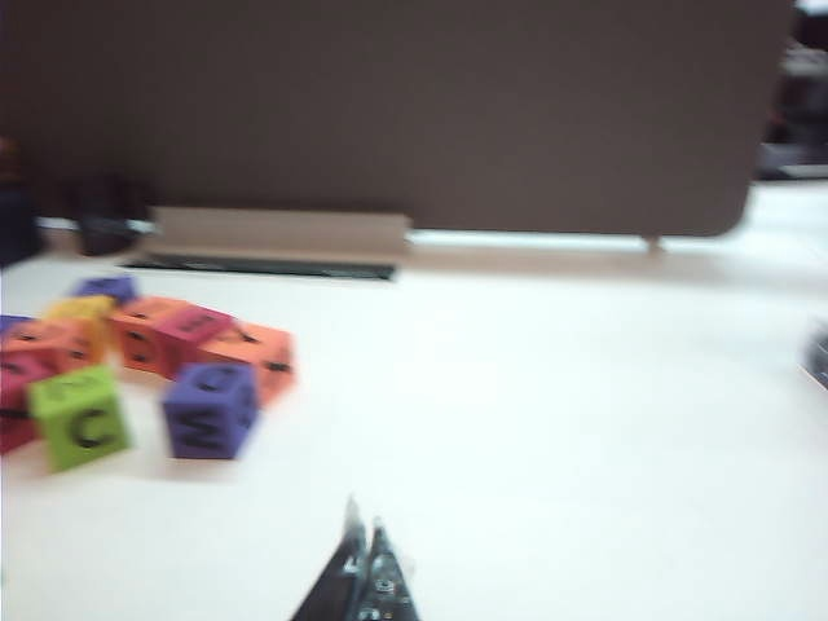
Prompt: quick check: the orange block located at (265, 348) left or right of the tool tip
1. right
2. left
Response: 2

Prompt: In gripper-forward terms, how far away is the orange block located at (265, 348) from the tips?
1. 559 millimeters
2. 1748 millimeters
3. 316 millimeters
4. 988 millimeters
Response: 3

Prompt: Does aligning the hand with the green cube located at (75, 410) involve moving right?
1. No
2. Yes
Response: 1

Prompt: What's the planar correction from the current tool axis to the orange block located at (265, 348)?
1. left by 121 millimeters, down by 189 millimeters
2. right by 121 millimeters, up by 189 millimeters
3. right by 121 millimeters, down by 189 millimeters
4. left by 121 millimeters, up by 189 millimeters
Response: 1

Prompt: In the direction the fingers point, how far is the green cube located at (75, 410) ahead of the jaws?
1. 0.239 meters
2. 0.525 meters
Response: 1

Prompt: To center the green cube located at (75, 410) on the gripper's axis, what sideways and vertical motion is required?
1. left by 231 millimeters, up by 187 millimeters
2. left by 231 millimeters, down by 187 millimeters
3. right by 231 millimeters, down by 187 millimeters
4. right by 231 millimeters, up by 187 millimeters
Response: 2

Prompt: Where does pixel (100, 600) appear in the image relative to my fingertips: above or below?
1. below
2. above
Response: 1

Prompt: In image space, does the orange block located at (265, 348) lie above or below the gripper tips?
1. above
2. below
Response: 1

